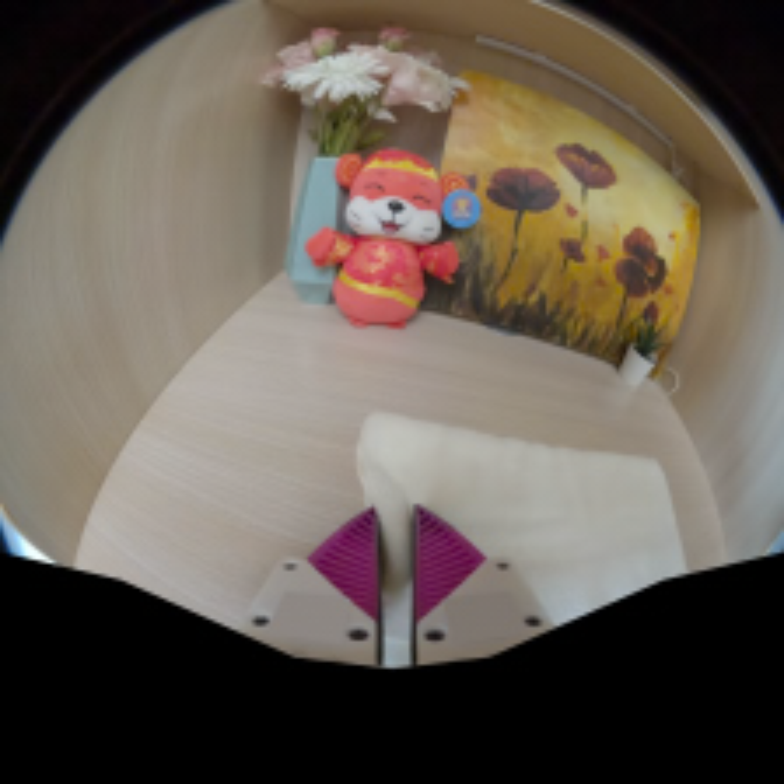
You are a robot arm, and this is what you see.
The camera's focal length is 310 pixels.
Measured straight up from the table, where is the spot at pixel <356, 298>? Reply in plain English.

It's 4.3 centimeters up.

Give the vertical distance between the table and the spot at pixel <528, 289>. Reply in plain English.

Its height is 7.0 centimeters.

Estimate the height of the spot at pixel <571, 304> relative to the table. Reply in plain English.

It's 6.9 centimeters up.

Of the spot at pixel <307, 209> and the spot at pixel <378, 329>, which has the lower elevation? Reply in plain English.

The spot at pixel <378, 329> is lower.

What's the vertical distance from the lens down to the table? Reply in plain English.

The camera is at 19.4 centimeters.

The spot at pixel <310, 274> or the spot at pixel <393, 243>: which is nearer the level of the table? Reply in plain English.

The spot at pixel <310, 274> is lower.

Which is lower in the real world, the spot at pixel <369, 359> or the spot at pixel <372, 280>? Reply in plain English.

The spot at pixel <369, 359> is lower.

